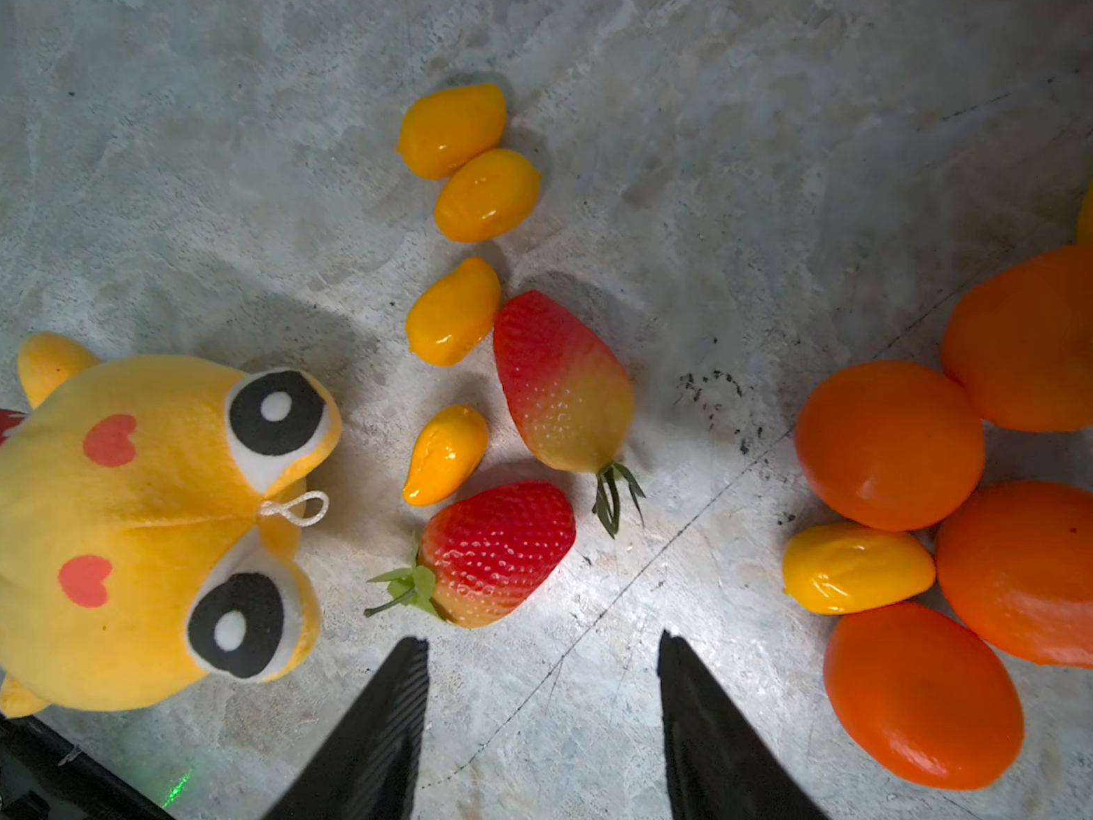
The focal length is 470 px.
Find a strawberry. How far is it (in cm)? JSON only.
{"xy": [498, 541], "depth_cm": 15.6}
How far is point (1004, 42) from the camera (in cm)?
13.0
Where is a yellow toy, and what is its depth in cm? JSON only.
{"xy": [110, 544], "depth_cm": 13.3}
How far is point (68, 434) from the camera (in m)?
0.139
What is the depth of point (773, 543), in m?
0.158
